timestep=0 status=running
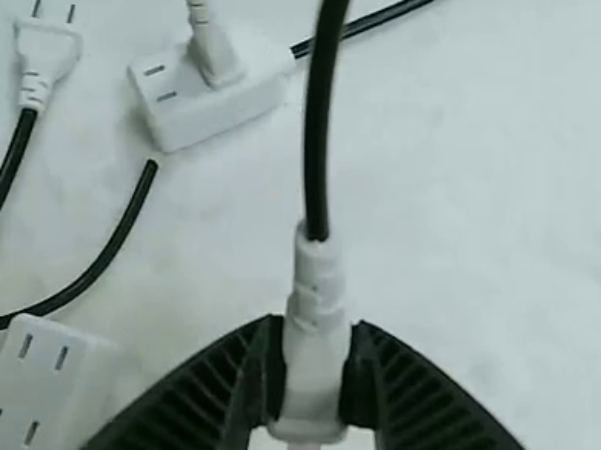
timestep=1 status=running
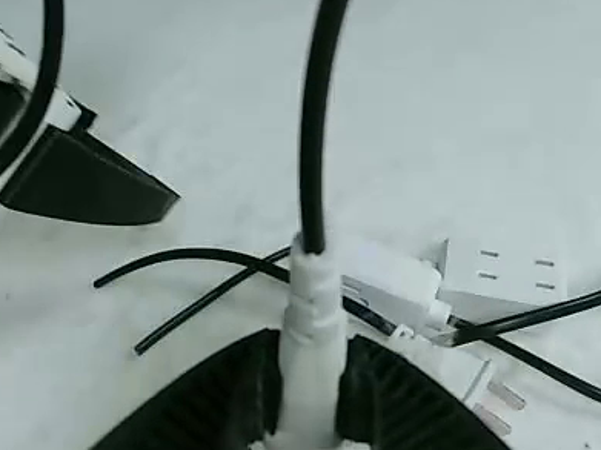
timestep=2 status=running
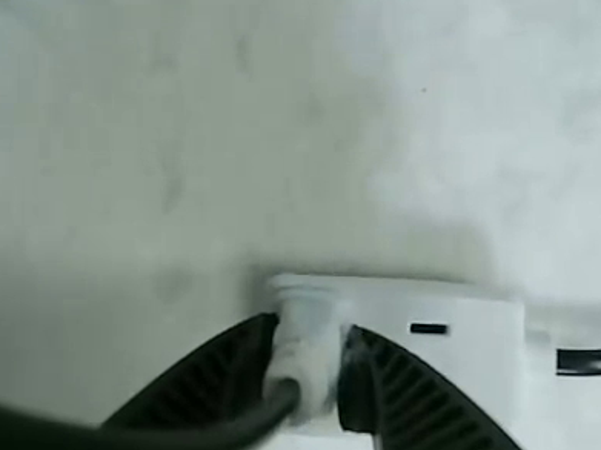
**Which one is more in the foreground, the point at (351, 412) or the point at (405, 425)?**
The point at (405, 425).

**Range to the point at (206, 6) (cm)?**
12.7 cm.

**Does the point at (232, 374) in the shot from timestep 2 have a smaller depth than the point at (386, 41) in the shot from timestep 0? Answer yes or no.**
Yes.

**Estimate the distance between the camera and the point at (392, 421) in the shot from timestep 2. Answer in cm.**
10.5 cm.

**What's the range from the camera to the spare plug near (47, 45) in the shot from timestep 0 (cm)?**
26.5 cm.

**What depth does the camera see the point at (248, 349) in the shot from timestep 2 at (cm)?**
12.3 cm.

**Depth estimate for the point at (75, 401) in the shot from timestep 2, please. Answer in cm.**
15.1 cm.

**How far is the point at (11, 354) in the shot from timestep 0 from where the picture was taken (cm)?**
21.2 cm.

